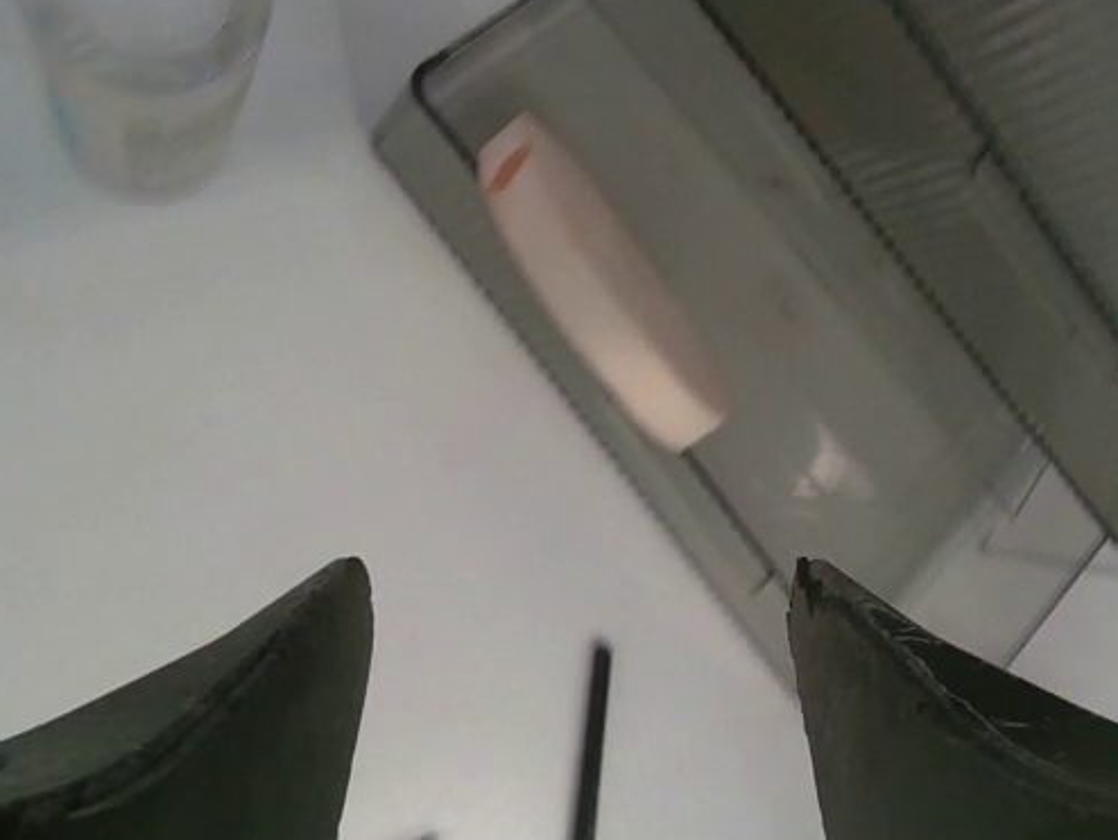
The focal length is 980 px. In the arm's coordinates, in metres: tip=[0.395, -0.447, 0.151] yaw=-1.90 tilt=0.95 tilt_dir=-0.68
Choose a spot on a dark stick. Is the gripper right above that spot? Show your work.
Dark stick: pixel (600, 650)
Where the gripper would land: (375, 525)
Error right in the picture ~ 0.069 m
Error up in the picture ~ -0.040 m
Picture right, in the arm's axes = (cos(yaw), sin(yaw)) = (cos(-1.90), sin(-1.90)) = (-0.323, -0.946)
Picture up, in the arm's axes = (-sin(yaw), cos(yaw)) = (0.946, -0.323)
Move = error right * picture right + error up * picture up = 0.069 * (-0.323, -0.946) + (-0.040) * (0.946, -0.323) = (-0.060, -0.052) m
New position = tip + move = (0.395, -0.447) + (-0.060, -0.052) = (0.335, -0.499) m
Length of the move = sqrt((-0.060)**2 + (-0.052)**2) = 0.079 m
Lined up (within 0.02 m)? 0.079 >= 0.02, so no
